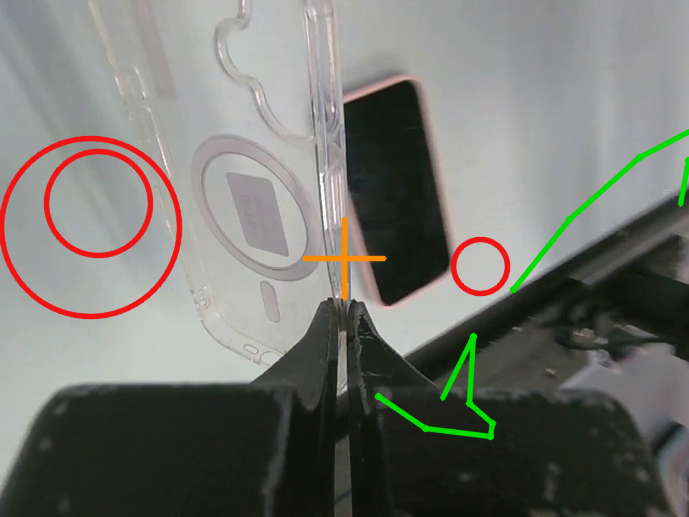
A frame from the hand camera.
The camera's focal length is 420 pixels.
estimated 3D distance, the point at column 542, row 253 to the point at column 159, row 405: 16.1 in
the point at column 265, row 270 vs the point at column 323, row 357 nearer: the point at column 323, row 357
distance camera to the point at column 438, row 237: 12.2 in
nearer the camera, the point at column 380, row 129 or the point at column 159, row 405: the point at column 159, row 405
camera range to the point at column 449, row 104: 11.5 in
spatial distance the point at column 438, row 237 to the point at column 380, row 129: 3.7 in
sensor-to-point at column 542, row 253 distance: 15.4 in
